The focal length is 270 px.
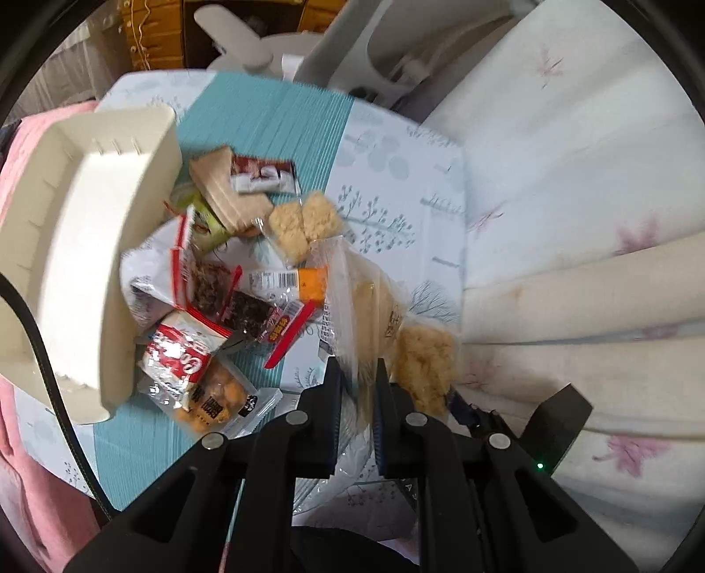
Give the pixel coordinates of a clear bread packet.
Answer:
(366,304)

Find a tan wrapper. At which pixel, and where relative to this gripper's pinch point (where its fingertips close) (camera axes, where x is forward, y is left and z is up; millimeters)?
(223,190), offset (125, 139, 153)

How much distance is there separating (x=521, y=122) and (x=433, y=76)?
25.9 cm

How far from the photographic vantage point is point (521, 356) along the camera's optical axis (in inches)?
9.39

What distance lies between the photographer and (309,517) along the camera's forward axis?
26.5cm

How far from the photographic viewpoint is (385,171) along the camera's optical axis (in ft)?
1.15

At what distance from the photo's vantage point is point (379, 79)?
0.39m

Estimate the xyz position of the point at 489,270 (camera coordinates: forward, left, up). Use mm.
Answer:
(318, -179, 37)

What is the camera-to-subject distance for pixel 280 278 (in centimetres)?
27.0

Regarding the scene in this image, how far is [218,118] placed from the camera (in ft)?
0.91

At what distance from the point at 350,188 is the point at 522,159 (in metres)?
0.25

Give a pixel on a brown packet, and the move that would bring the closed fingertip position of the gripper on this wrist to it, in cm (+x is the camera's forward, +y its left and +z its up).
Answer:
(260, 174), offset (13.9, 10.1, 17.4)

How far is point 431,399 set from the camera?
224 mm

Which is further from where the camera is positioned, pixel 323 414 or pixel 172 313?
pixel 172 313

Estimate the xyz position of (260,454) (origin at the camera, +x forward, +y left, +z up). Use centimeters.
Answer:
(6.0, 2.4, -4.1)

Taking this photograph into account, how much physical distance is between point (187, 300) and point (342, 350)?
0.13 m

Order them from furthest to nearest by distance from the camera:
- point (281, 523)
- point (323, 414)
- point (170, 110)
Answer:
1. point (170, 110)
2. point (323, 414)
3. point (281, 523)

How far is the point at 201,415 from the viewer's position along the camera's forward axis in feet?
0.69

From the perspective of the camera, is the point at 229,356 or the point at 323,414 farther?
the point at 229,356

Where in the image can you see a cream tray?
(84, 273)

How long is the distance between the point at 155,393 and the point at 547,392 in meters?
0.37
